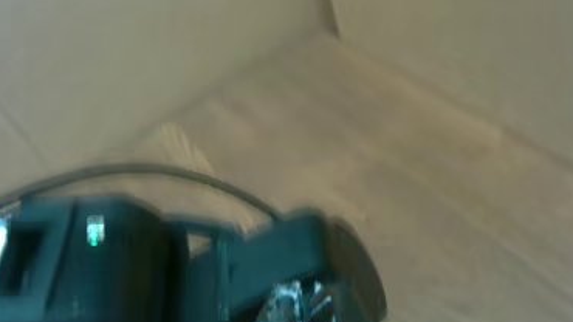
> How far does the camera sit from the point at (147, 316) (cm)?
22.5 cm.
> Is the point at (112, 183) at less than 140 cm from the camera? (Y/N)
Y.
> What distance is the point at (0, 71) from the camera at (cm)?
83.5 cm.
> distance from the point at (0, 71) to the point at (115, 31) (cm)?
18.8 cm.
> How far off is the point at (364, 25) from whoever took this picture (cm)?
93.3 cm.
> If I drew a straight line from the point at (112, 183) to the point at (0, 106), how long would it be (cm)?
21.8 cm.
